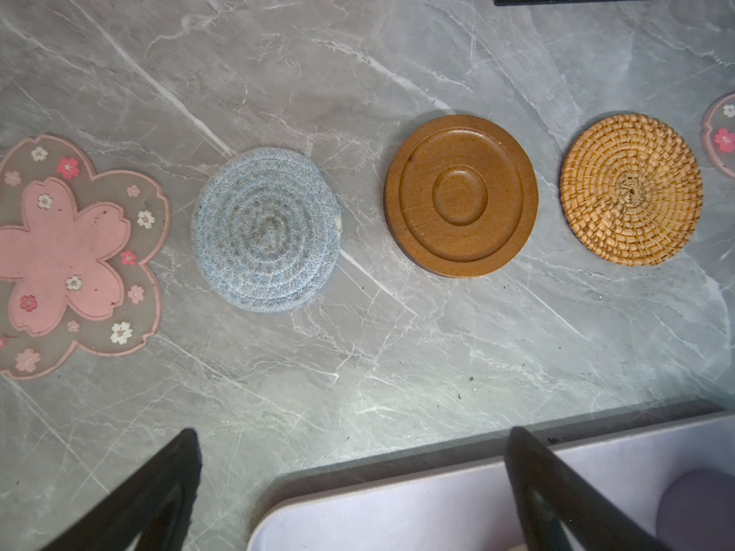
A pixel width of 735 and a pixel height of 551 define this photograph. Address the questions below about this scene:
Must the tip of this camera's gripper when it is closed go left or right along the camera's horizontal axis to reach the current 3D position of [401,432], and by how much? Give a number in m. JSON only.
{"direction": "right", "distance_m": 0.029}

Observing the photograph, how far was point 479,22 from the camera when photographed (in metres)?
0.238

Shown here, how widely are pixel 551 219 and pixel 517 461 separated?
196 millimetres

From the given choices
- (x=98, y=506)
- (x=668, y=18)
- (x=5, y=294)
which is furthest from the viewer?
(x=668, y=18)

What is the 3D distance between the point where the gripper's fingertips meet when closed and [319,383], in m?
0.129

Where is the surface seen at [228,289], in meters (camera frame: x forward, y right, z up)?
(0.209, -0.097, -0.009)

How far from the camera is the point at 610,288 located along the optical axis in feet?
0.789

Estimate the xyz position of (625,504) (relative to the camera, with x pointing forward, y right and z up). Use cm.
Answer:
(23.3, 18.4, -15.3)

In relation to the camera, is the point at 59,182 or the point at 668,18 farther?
the point at 668,18

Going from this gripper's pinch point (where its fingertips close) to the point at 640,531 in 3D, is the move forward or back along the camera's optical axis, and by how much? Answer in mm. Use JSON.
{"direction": "back", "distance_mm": 33}

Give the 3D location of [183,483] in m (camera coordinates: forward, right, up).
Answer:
(0.084, -0.051, -0.054)

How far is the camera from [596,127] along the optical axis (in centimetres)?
23.8

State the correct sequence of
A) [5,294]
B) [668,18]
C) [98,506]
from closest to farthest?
[98,506]
[5,294]
[668,18]

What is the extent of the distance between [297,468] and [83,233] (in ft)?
0.697

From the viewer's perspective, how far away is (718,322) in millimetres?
247

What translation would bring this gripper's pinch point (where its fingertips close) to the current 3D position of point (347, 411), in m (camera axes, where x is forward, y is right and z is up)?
(0.124, -0.010, -0.040)

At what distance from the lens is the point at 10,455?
0.198 metres

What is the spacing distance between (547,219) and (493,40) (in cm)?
13.5

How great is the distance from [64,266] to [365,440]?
0.778 ft

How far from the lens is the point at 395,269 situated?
0.226 metres

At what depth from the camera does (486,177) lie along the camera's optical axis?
22.6 centimetres

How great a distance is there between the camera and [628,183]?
9.42 inches

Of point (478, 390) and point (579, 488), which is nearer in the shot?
point (579, 488)

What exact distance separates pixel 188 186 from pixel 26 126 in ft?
0.393

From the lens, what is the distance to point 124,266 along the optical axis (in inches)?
8.14

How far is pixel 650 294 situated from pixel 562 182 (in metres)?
0.104

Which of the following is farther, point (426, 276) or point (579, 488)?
point (426, 276)
